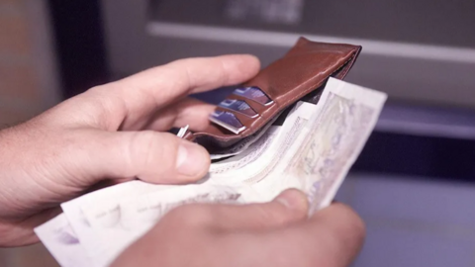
Input: What's your best estimate of how long the brown leather wallet at [283, 89] is?
A: 10cm
B: 5cm
C: 3cm
D: 21cm
Output: A
